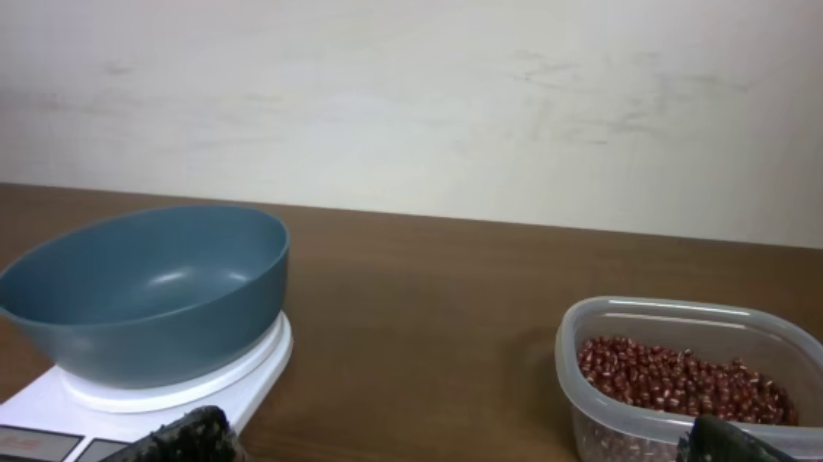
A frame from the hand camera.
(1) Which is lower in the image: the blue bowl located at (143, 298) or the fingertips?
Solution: The fingertips.
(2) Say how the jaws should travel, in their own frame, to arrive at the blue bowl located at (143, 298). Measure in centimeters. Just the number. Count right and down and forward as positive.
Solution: (-25.3, 10.9, 25.1)
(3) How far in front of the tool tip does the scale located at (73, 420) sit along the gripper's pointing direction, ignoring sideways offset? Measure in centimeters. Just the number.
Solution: 15.0
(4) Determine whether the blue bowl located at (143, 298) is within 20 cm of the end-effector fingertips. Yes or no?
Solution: No.
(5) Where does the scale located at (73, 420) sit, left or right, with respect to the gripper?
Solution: left
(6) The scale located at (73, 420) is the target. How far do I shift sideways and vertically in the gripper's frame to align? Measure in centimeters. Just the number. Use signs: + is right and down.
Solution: (-24.2, 13.9)
